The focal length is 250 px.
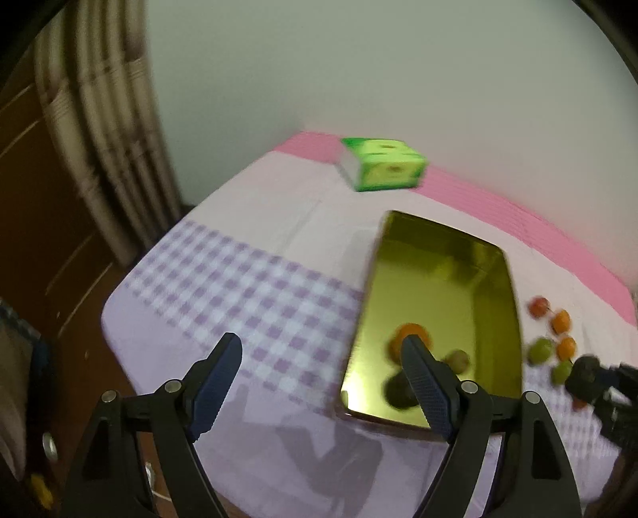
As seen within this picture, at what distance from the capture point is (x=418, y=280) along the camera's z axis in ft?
0.92

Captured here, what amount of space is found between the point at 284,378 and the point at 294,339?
4.0 cm

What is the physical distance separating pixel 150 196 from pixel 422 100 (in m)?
1.03

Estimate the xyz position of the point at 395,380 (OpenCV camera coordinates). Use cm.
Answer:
(7.2, 10.5, 20.7)

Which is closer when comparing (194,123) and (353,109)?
(353,109)

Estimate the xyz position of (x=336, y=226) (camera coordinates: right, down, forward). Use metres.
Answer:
(0.023, -0.058, 0.330)

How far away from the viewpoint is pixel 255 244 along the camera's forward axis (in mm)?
302

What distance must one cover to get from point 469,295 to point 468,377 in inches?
4.34

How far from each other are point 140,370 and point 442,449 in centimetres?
30.7

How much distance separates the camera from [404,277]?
28.2 cm

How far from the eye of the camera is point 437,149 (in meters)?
0.45

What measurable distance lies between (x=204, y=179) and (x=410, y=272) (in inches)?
34.81

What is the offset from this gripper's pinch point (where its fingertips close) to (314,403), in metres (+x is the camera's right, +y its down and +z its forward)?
(-0.004, 0.083, 0.061)

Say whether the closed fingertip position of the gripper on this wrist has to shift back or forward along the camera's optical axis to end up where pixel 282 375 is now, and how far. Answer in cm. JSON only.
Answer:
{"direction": "forward", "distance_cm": 7.5}

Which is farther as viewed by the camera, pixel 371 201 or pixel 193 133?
pixel 193 133

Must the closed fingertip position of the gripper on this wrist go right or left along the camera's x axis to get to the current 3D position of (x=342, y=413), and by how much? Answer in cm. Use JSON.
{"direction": "right", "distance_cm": 2.1}

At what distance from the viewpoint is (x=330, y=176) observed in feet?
1.36

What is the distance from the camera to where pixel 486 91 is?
30.1cm

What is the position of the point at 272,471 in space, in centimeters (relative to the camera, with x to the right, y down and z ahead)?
(-3.9, 16.9, 15.0)

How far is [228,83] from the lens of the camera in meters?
0.51

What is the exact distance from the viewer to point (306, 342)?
22.7 centimetres

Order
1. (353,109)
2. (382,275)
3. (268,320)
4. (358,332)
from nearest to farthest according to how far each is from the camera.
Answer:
(358,332)
(268,320)
(382,275)
(353,109)

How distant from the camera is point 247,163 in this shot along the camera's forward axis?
0.71m

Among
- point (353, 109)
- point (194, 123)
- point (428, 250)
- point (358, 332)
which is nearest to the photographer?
point (358, 332)

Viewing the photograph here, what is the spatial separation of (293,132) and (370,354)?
1.897 ft

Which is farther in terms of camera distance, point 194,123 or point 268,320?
point 194,123

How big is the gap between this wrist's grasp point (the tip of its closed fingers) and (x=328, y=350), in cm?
10.3
